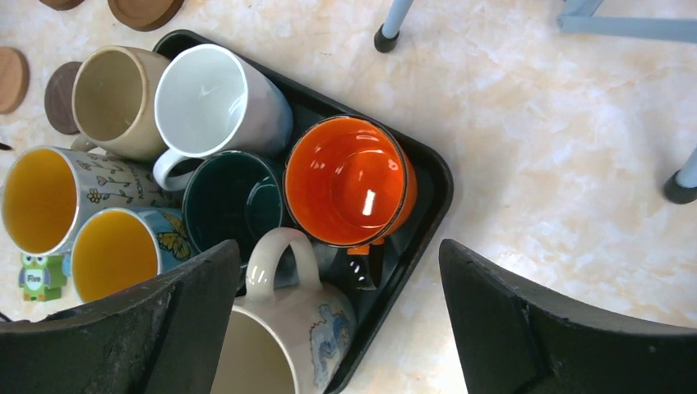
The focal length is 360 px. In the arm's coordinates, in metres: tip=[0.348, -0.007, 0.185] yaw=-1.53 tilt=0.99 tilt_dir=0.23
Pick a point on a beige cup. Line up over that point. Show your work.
Beige cup: at (117, 80)
Spot straight below the gripper: (381, 242)
Error right in the image ≈ -0.238 m
Error up in the image ≈ 0.143 m
Image right, in the arm's axes = (cos(yaw), sin(yaw)) = (cos(-1.53), sin(-1.53)) = (0.041, -0.999)
Image up, in the arm's axes = (-sin(yaw), cos(yaw)) = (0.999, 0.041)
Move = error right × image right + error up × image up = -0.238 × (0.041, -0.999) + 0.143 × (0.999, 0.041) = (0.133, 0.244) m
New position = tip + move = (0.348, -0.007) + (0.133, 0.244) = (0.481, 0.237) m
Distance to move = √(0.133² + 0.244²) = 0.278 m
Lined up to begin with (within 0.02 m)? 0.278 ≥ 0.02, so no
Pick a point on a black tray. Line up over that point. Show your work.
Black tray: at (316, 107)
Spot straight below the gripper: (381, 242)
Error right in the image ≈ -0.070 m
Error up in the image ≈ 0.121 m
Image right, in the arm's axes = (cos(yaw), sin(yaw)) = (cos(-1.53), sin(-1.53)) = (0.041, -0.999)
Image up, in the arm's axes = (-sin(yaw), cos(yaw)) = (0.999, 0.041)
Move = error right × image right + error up × image up = -0.070 × (0.041, -0.999) + 0.121 × (0.999, 0.041) = (0.118, 0.075) m
New position = tip + move = (0.348, -0.007) + (0.118, 0.075) = (0.466, 0.068) m
Distance to move = √(0.118² + 0.075²) = 0.140 m
Lined up to begin with (within 0.02 m)? 0.140 ≥ 0.02, so no
